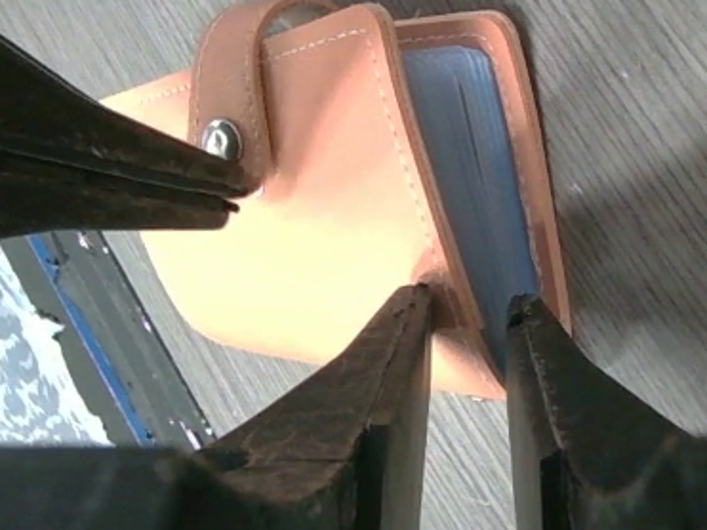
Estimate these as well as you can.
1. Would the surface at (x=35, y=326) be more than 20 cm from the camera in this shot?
yes
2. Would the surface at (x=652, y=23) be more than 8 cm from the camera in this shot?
yes
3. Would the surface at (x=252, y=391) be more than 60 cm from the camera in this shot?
no
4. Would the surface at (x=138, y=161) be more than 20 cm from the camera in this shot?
no
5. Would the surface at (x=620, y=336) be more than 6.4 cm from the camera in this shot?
yes
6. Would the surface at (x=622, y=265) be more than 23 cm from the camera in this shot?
no
